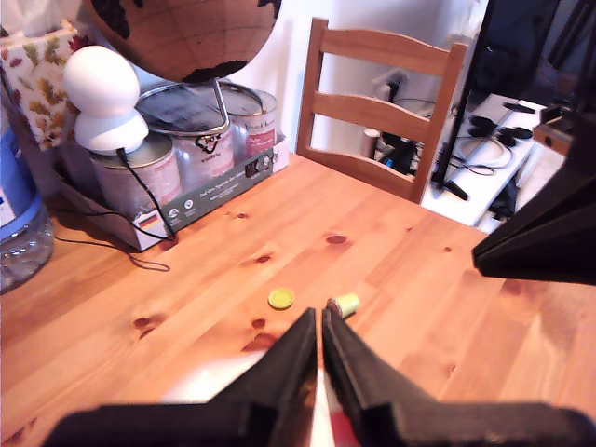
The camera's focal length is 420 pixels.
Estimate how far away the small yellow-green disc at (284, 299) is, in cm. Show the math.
Real size ≈ 3.0 cm
Edge pixels: (268, 299), (293, 299)
Size in pixels = 293 − 268 = 25 px
Depth = focal length × real size ÷ size in pixels = 420 × 3.0 ÷ 25 = 50.4 cm
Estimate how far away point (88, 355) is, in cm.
43.7
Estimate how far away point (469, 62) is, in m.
1.109
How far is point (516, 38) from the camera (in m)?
2.645
